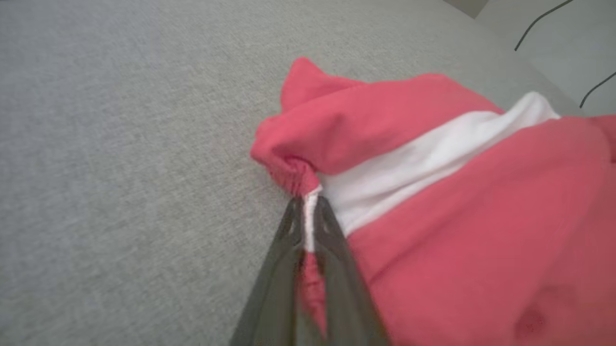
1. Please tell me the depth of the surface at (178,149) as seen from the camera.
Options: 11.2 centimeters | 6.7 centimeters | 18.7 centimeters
11.2 centimeters
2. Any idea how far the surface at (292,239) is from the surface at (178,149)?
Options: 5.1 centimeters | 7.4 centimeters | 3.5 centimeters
7.4 centimeters
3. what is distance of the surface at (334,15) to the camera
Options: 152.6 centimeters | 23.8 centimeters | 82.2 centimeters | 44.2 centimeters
23.8 centimeters
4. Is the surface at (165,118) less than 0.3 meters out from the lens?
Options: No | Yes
Yes
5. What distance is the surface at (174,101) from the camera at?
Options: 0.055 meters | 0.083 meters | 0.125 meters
0.125 meters
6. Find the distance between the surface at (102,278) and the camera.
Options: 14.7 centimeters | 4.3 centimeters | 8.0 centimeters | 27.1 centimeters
8.0 centimeters
